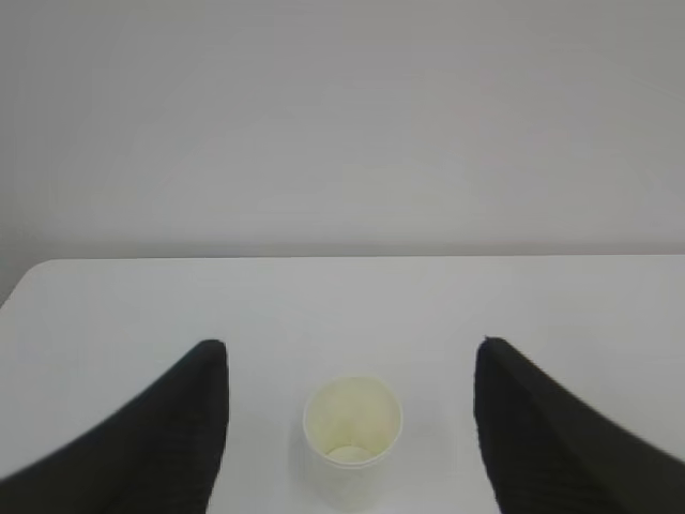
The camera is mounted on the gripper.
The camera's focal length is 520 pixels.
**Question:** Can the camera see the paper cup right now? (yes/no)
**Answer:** yes

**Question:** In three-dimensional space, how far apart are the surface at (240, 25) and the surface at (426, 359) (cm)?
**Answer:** 36.5

